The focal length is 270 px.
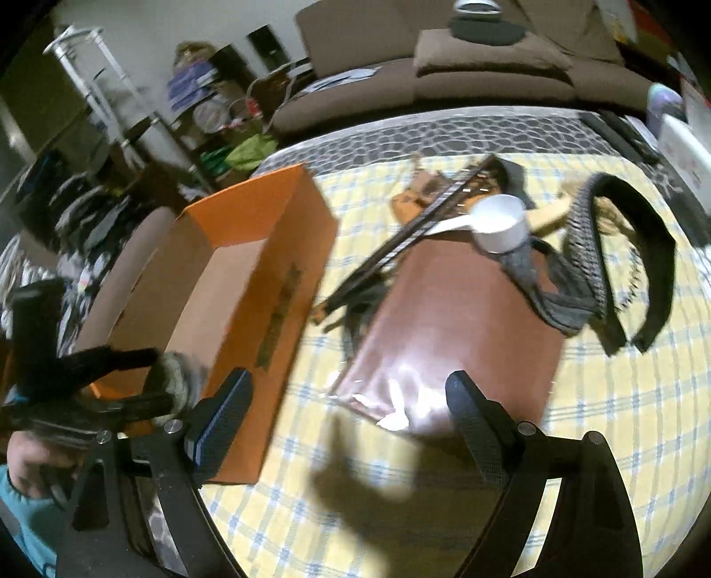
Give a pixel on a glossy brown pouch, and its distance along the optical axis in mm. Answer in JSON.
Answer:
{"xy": [453, 329], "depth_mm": 178}

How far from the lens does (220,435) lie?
74 millimetres

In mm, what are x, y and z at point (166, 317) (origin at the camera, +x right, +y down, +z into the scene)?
(-269, 33, 338)

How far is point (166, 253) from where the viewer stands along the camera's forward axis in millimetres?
337

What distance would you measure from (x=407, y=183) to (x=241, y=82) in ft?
5.788

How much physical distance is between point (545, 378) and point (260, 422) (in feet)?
0.706

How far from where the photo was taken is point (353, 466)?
0.171 m

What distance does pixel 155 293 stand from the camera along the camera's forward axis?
321mm

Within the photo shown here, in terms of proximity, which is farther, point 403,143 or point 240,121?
point 240,121

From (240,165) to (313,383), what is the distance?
1.357 m

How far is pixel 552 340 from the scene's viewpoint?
0.154 metres

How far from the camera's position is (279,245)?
0.709 feet

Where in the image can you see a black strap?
(643, 247)

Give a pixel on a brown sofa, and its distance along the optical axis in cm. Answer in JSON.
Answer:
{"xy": [444, 75], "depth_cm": 64.8}

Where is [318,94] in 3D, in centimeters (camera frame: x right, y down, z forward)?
(-12.0, -79.2, 86.7)

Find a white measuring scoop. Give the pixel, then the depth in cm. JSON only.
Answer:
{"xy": [500, 222], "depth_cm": 17.0}

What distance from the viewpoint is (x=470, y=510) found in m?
0.125

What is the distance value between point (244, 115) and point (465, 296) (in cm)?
155.7

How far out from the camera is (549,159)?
0.861 ft

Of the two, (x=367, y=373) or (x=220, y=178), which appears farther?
(x=220, y=178)
